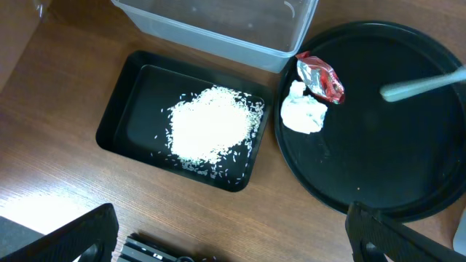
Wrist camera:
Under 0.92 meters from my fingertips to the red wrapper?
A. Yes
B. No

A.

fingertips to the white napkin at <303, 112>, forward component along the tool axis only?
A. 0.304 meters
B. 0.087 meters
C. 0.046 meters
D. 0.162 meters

A.

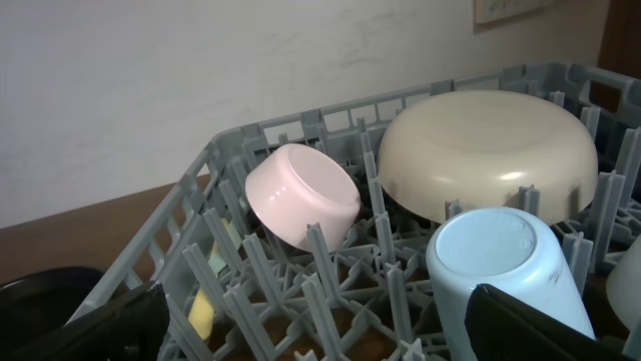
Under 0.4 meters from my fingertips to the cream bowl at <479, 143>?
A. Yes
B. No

A.

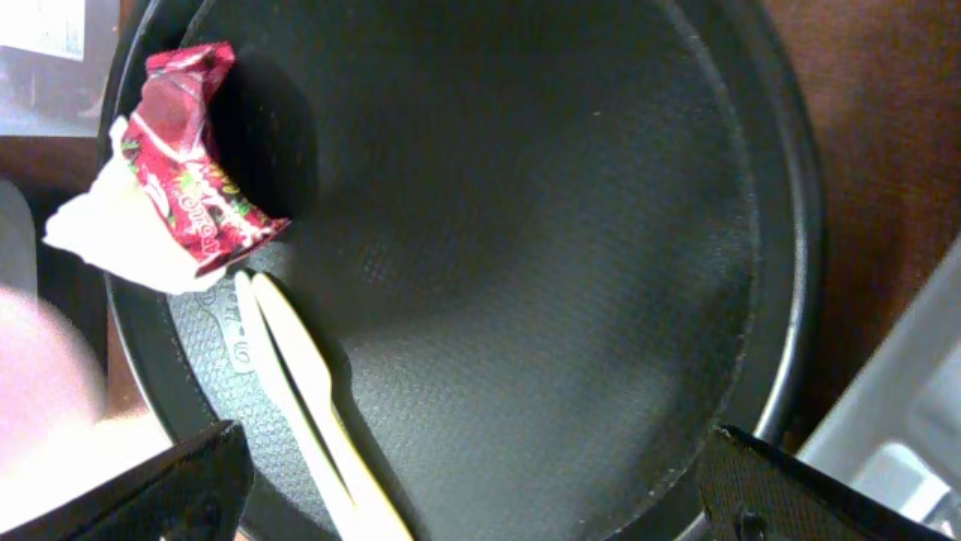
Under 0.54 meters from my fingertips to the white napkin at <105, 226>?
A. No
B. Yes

B.

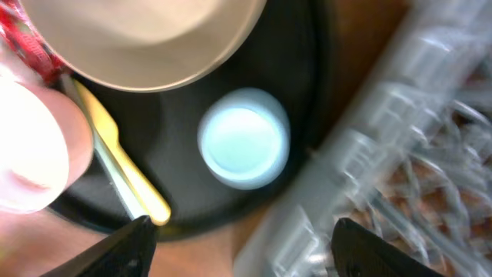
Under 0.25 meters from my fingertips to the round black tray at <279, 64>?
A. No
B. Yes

B.

